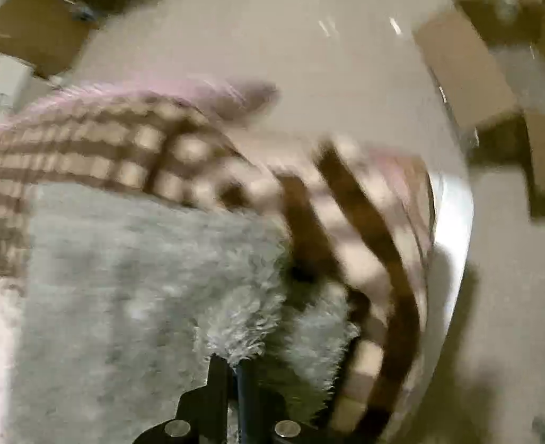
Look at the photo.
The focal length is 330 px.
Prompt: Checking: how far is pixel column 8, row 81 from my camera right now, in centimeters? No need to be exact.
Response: 101

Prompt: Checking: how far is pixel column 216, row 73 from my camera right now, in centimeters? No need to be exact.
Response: 68

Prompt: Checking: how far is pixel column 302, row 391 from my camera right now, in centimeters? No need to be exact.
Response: 11

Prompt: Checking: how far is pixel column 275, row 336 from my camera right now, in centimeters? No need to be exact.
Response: 11

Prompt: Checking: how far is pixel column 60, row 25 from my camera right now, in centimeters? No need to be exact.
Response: 113

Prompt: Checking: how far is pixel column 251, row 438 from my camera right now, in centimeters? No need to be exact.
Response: 6

